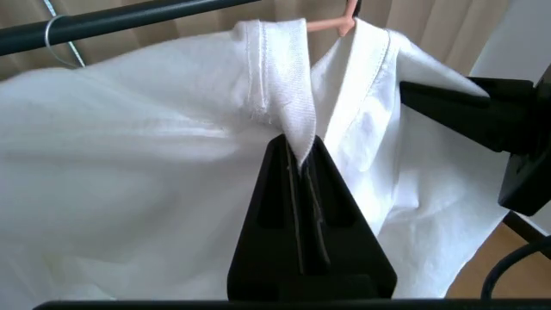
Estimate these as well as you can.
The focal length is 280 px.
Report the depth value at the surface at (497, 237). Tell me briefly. Maybe 128.9 cm.
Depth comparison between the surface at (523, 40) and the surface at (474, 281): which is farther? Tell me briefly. I'd go with the surface at (474, 281).
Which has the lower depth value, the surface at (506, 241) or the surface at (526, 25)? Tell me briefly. The surface at (526, 25) is closer.
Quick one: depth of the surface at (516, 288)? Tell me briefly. I'd estimate 113.3 cm.
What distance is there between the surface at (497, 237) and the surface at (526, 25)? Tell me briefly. 99.2 cm or so.
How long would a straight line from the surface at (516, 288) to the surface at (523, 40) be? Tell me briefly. Around 99.8 cm, point to point.
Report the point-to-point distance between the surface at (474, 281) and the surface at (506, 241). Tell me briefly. 28.6 cm or so.
